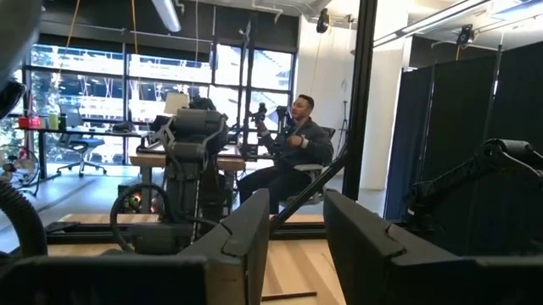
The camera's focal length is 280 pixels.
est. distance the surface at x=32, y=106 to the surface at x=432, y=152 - 5.059 m
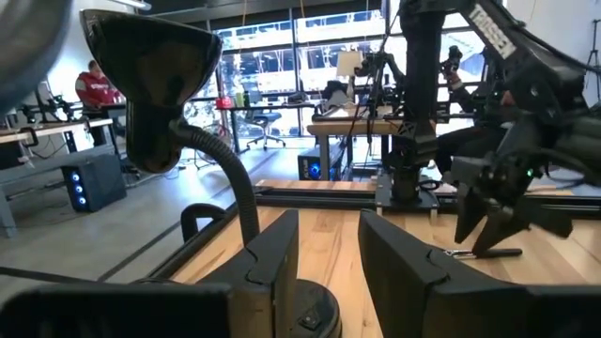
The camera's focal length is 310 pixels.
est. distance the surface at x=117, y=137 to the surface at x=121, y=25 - 3.984 m
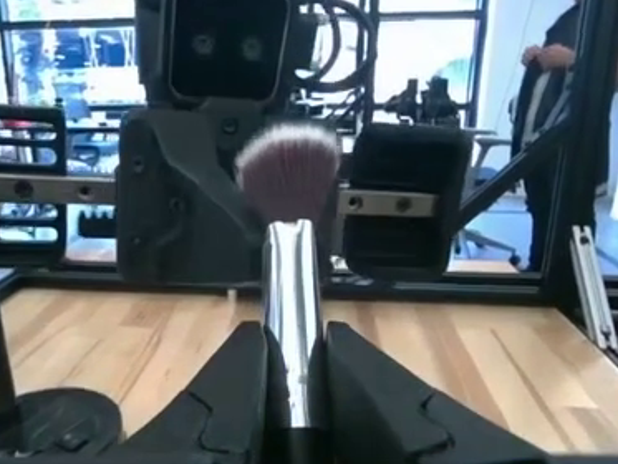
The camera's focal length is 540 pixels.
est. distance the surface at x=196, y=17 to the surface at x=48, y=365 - 0.455 m
